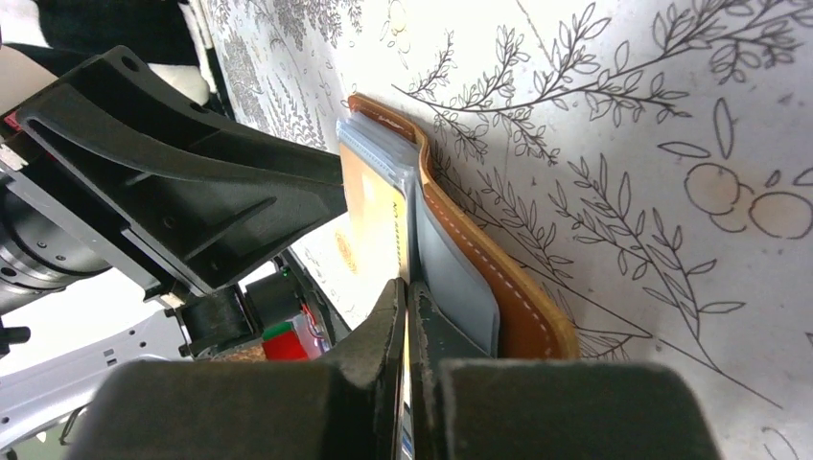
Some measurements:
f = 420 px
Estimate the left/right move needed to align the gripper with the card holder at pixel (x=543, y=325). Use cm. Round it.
Right: 3 cm
